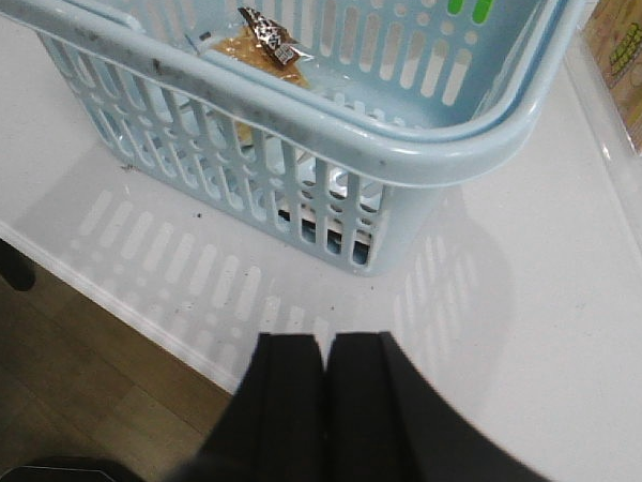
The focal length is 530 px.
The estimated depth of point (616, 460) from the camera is 33.4 cm.
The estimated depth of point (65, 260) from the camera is 38.2 cm.
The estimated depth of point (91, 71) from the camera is 30.6 cm.
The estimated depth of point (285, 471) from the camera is 7.3 cm.
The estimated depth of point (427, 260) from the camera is 39.7 cm.
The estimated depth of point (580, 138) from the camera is 46.3 cm.
